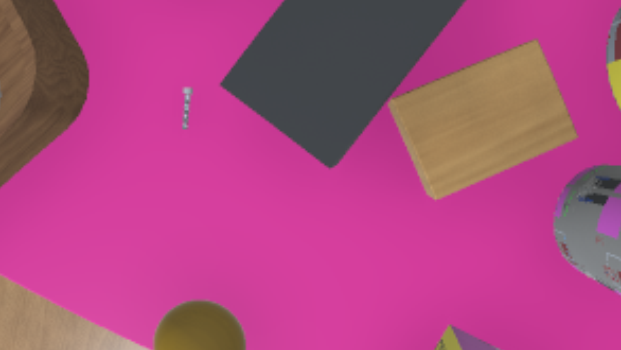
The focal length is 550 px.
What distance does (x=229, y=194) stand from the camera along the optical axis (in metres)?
0.253

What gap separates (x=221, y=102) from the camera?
252 millimetres

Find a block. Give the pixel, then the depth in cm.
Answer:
[482,119], 21.0 cm

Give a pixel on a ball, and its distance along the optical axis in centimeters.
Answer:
(200, 346), 21.6 centimeters

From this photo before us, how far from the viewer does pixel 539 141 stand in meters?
0.208

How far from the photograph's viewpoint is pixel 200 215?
0.255 meters

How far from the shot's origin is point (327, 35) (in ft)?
0.620
